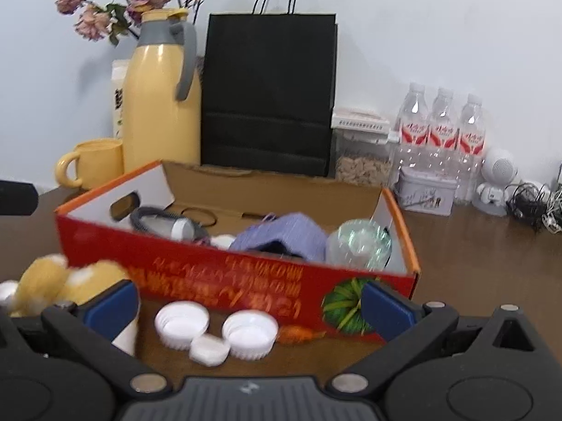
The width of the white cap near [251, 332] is 4.0 cm.
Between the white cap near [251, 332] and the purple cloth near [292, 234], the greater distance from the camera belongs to the purple cloth.
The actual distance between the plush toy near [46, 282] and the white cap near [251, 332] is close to 16.0 cm.
